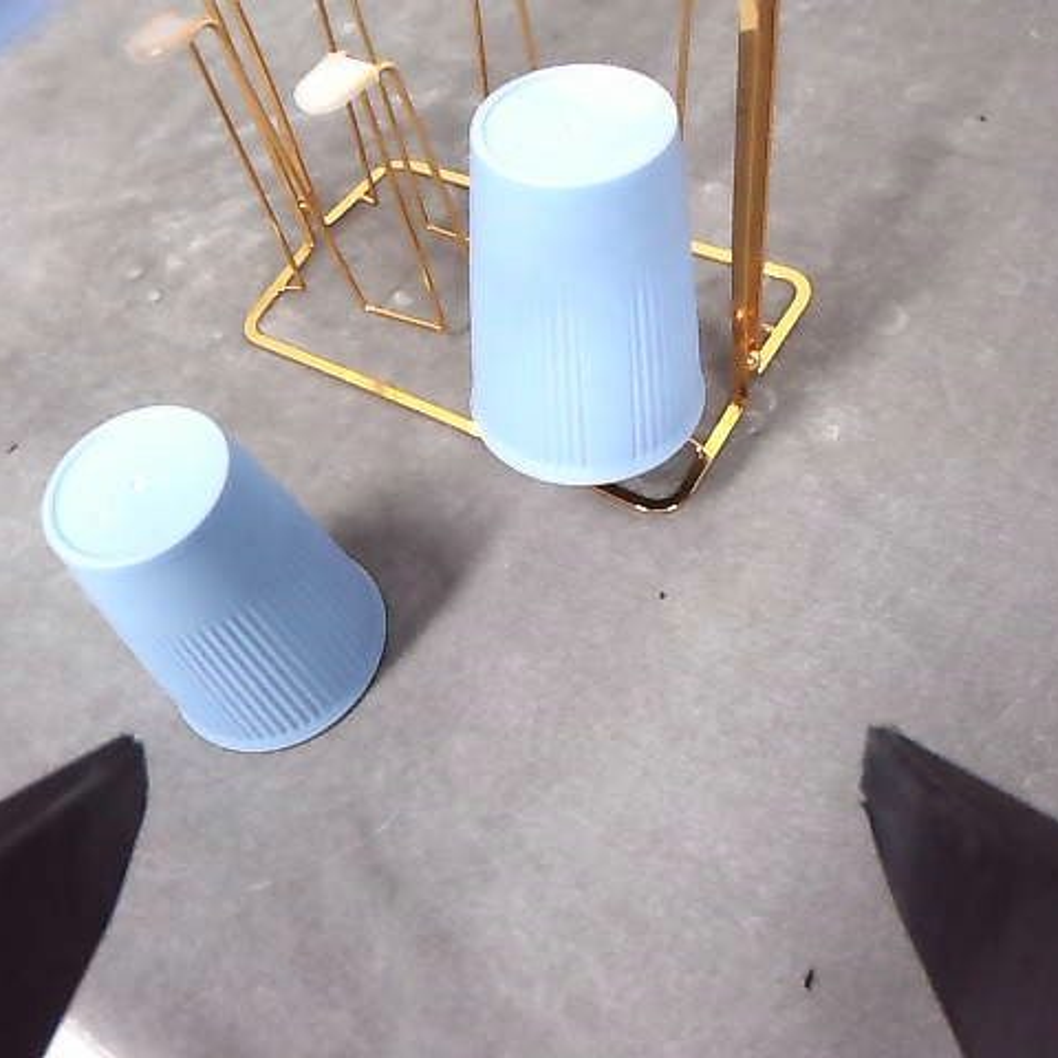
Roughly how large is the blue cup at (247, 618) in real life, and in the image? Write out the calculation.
Real span ≈ 12.4 cm
Endpoints: (78, 444), (341, 714)
Span in the image = √((341 − 78)² + (714 − 444)²) = 377 px
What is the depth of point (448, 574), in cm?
37.1
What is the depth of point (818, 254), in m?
0.42
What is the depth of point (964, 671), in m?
0.32
